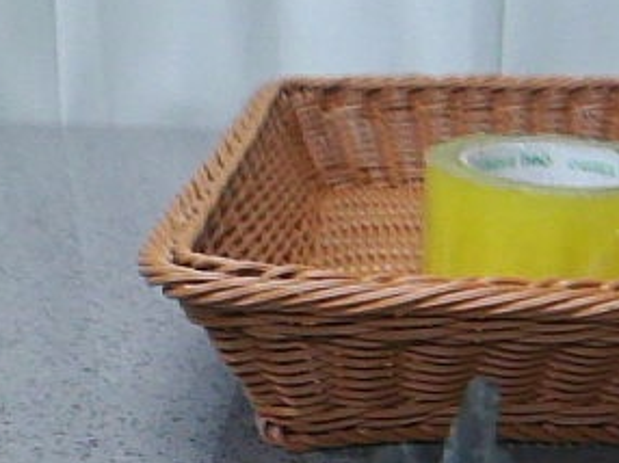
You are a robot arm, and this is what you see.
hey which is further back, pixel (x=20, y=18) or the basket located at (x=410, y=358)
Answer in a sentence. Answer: Pixel (x=20, y=18) is farther.
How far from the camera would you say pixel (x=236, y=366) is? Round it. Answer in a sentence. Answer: That's 13 in.
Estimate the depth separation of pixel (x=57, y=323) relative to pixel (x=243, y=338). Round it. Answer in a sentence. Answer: My estimate is 6 in.
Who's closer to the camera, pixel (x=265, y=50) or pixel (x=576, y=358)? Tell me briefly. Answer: Looks like pixel (x=576, y=358).
